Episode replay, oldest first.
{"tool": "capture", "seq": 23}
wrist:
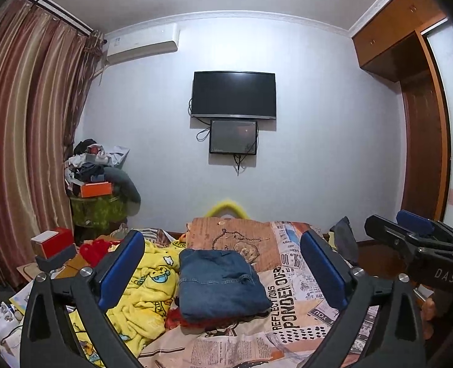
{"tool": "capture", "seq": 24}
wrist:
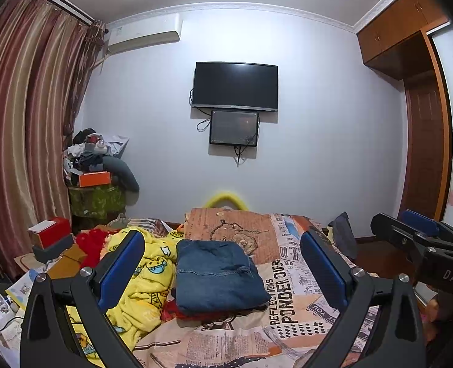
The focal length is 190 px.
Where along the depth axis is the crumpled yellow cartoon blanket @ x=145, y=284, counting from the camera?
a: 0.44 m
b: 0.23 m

a: 0.44 m

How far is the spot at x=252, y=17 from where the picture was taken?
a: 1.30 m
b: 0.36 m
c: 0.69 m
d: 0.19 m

a: 1.30 m

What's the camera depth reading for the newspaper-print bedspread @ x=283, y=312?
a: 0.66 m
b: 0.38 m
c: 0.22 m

b: 0.38 m

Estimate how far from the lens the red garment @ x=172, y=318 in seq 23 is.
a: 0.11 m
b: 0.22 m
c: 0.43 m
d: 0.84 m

c: 0.43 m

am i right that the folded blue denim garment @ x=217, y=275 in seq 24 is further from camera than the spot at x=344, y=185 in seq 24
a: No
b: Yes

a: No

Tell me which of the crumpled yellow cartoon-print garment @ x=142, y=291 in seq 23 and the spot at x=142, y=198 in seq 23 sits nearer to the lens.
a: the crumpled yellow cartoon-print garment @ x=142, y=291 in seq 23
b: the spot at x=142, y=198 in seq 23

a: the crumpled yellow cartoon-print garment @ x=142, y=291 in seq 23

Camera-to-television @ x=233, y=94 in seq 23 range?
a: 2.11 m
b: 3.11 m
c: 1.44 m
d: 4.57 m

c: 1.44 m

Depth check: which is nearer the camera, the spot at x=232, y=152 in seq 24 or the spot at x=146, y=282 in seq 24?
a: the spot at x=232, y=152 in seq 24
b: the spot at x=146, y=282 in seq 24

b: the spot at x=146, y=282 in seq 24

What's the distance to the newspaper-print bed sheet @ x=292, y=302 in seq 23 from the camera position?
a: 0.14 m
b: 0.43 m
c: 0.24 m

b: 0.43 m

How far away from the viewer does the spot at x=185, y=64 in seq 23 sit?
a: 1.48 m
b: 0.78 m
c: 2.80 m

a: 1.48 m

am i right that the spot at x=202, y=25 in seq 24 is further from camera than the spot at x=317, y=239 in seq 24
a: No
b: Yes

b: Yes

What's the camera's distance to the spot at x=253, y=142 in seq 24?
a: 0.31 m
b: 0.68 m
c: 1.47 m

c: 1.47 m

